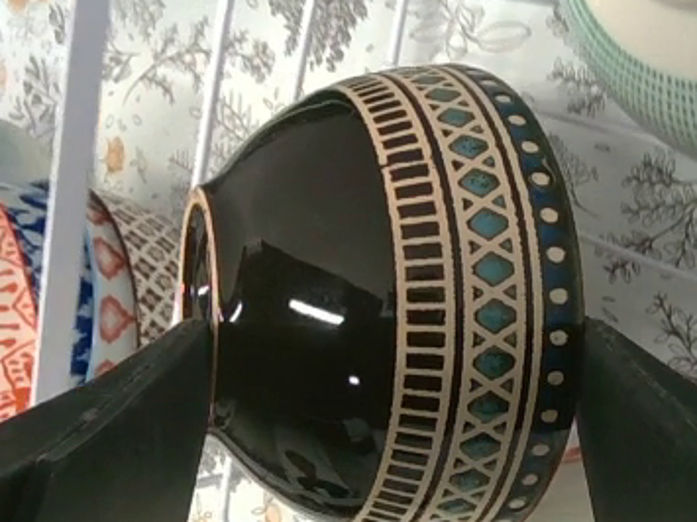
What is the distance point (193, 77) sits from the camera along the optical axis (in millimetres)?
369

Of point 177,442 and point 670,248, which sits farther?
point 670,248

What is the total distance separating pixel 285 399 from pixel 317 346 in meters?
0.012

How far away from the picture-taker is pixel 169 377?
123 millimetres

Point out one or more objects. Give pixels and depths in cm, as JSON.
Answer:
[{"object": "black bowl", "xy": [401, 328], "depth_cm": 12.8}]

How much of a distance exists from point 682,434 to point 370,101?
0.086 meters

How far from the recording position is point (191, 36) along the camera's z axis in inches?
14.49

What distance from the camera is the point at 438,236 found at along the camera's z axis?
0.430 ft

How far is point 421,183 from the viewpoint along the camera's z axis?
135mm

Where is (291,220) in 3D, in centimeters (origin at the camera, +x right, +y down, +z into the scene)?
(-1.0, -0.7, 13.9)

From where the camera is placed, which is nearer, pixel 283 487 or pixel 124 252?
pixel 283 487

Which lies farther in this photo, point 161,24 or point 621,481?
point 161,24

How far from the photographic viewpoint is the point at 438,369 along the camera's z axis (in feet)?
0.419

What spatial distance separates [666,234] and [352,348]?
118 millimetres

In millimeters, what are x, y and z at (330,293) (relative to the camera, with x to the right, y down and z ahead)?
(-3, 5, 132)

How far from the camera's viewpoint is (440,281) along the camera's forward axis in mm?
128

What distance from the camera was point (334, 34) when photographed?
0.297 meters
